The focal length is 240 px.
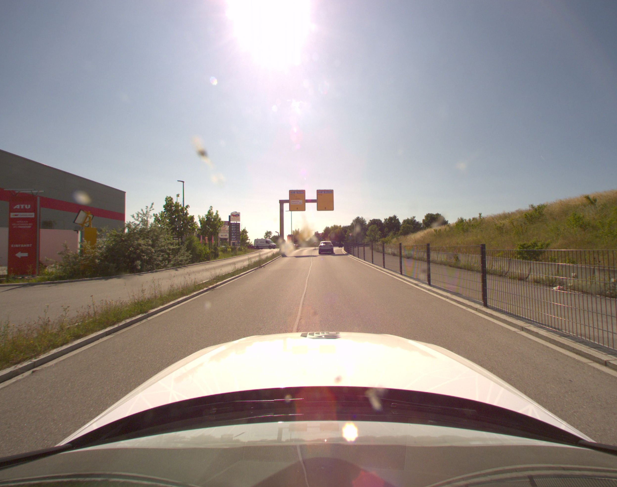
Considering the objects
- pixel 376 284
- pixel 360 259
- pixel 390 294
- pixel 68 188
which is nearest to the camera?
pixel 390 294

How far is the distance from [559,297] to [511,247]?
1059 cm

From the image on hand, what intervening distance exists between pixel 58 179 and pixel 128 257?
20.1 meters

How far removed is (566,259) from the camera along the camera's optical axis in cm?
1008

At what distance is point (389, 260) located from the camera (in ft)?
59.8

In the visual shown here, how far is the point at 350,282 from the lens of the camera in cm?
872

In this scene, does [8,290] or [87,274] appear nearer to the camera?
[8,290]

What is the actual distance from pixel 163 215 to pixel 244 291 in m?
14.9

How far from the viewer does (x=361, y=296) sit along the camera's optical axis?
6709mm

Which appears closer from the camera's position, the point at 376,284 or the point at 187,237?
the point at 376,284

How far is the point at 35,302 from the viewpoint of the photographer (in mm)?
6895

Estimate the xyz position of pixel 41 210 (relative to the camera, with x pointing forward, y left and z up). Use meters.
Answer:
(11.25, 12.02, 1.47)

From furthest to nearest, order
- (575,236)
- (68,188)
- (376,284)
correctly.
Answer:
(68,188) → (575,236) → (376,284)

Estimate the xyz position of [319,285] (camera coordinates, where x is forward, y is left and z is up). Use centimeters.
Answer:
(851, -43, -147)

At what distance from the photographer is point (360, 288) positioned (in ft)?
25.6

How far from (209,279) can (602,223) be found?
816 inches

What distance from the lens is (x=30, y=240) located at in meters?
11.0

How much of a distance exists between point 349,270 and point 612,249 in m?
11.2

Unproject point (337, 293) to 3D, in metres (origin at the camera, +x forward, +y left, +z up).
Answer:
(7.16, -0.87, -1.47)

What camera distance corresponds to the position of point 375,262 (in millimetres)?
16074

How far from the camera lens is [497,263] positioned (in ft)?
35.4

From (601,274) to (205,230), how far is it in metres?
27.1

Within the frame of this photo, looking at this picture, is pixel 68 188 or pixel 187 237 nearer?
pixel 187 237
